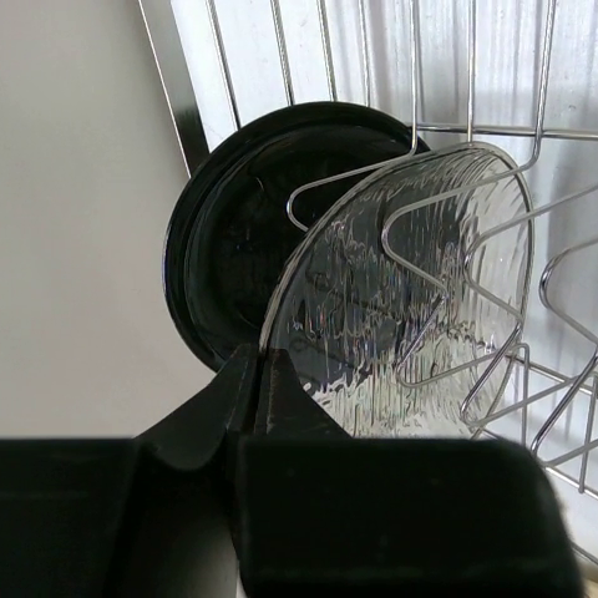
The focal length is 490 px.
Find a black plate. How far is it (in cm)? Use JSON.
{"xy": [231, 242], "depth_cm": 21.7}
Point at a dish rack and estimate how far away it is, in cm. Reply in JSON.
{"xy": [557, 408], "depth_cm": 25.9}
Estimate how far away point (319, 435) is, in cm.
8.1
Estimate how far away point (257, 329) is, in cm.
23.3
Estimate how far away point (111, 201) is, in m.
0.508
